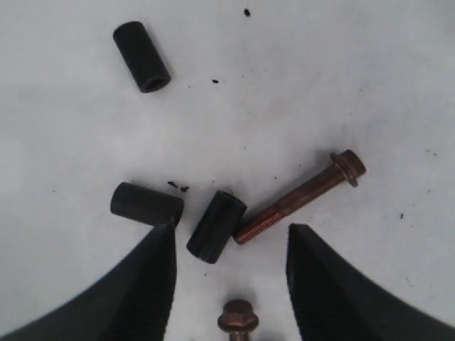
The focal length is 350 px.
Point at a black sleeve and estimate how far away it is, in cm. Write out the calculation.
Position in the image: (215, 226)
Edges: (198, 257), (234, 197)
Size in pixels = √((234 − 198)² + (257 − 197)²) = 70 px
Physical size ≈ 3.3 cm
Distance = focal length × physical size ÷ size in pixels = 350 × 3.3 ÷ 70 = 16.5 cm
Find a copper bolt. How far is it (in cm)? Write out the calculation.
Position in the image: (302, 197)
Edges: (241, 222), (361, 160)
Size in pixels = √((361 − 241)² + (222 − 160)²) = 135 px
Physical size ≈ 6.5 cm
Distance = focal length × physical size ÷ size in pixels = 350 × 6.5 ÷ 135 = 16.9 cm
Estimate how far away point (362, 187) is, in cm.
17.3
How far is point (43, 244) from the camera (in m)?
0.18
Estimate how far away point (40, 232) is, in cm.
18.3
